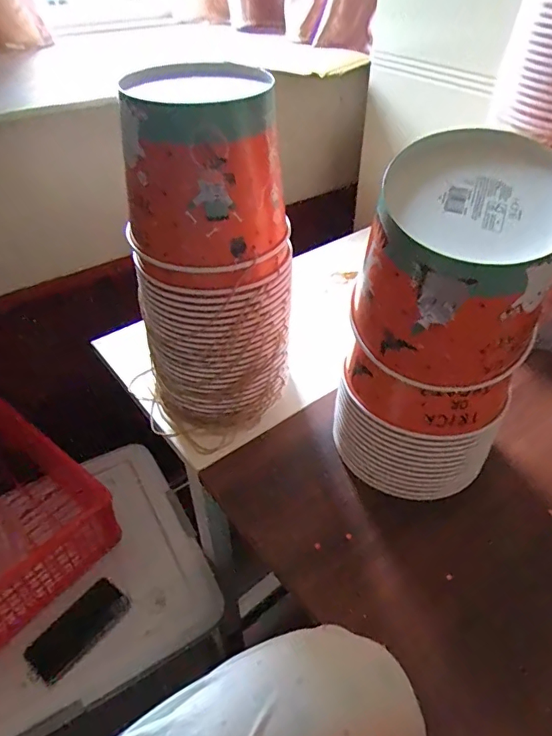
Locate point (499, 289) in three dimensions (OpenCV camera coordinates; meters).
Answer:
(0.146, -0.051, 0.320)

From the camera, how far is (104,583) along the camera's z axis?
85.1cm

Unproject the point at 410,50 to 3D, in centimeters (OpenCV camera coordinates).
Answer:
(27.9, -65.8, 101.3)

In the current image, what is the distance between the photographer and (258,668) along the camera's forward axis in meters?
0.321

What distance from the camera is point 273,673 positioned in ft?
1.018

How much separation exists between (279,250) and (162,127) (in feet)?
0.522

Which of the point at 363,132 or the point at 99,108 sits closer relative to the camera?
the point at 99,108

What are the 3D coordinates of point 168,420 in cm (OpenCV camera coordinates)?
(-12.9, 6.3, 58.6)

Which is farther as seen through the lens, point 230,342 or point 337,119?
point 337,119

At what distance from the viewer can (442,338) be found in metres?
0.362

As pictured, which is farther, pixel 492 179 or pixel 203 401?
pixel 203 401

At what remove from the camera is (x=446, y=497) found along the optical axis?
1.643 feet

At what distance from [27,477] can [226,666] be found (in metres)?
0.782

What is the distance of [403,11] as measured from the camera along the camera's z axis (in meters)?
0.965

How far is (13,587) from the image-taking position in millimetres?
759

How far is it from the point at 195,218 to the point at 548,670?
1.517 feet

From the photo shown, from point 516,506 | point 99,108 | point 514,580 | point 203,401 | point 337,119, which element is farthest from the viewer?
point 337,119

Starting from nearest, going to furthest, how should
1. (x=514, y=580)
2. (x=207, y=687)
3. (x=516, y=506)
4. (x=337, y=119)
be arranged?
(x=207, y=687) → (x=514, y=580) → (x=516, y=506) → (x=337, y=119)

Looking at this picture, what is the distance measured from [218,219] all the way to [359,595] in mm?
352

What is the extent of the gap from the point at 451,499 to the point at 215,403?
271 millimetres

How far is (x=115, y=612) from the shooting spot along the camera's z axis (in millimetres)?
822

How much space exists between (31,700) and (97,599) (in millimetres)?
157

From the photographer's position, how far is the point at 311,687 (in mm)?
294
